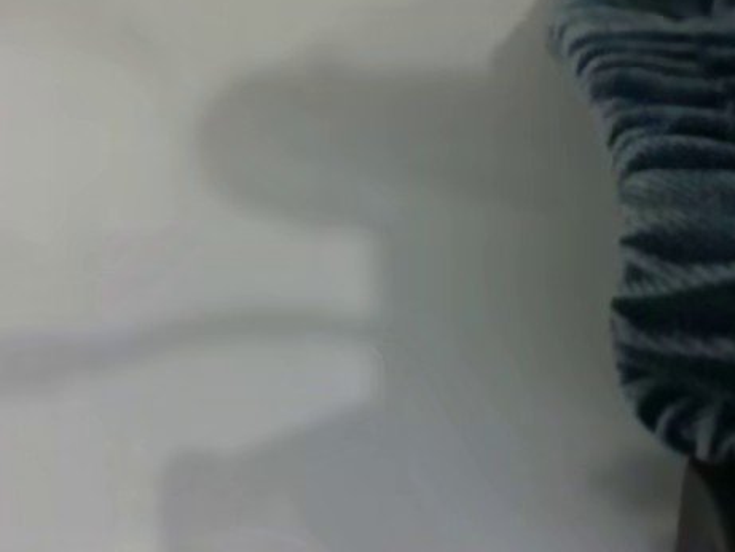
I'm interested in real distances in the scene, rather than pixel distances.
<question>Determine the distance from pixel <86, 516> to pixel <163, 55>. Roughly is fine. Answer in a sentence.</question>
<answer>A string stretched from pixel <86, 516> to pixel <163, 55> would measure 3 in.</answer>
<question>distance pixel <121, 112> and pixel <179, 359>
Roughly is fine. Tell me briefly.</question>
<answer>Pixel <121, 112> and pixel <179, 359> are 2 in apart.</answer>
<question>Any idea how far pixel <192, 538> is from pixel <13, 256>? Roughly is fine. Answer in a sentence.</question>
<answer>Measured point to point, pixel <192, 538> and pixel <13, 256> are 2 in apart.</answer>
